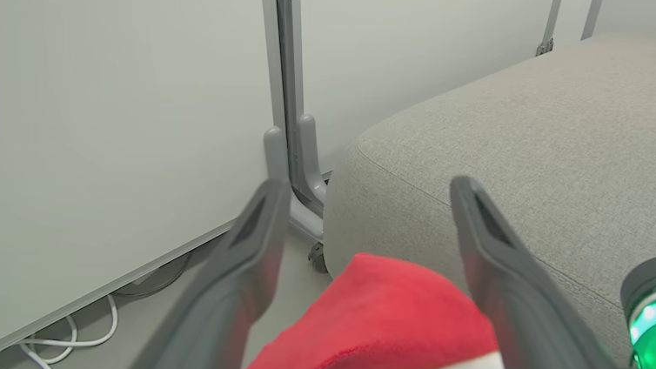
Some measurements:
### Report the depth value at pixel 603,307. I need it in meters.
0.336 m.

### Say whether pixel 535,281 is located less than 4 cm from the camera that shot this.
No.

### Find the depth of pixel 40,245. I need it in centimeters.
63.6 cm.

